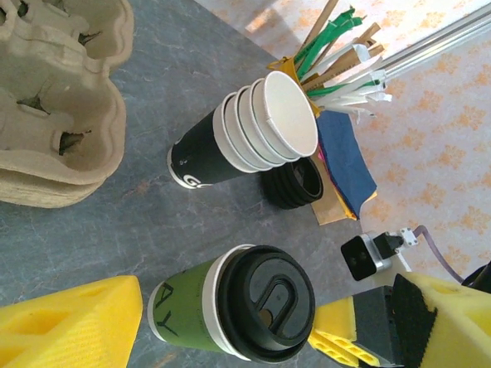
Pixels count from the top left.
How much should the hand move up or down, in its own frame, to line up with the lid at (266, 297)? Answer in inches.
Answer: down: 4.6 inches
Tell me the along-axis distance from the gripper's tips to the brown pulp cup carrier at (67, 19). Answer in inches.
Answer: 10.4 inches
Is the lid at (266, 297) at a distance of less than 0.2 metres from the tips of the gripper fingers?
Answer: yes
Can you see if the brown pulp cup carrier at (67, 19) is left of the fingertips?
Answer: yes
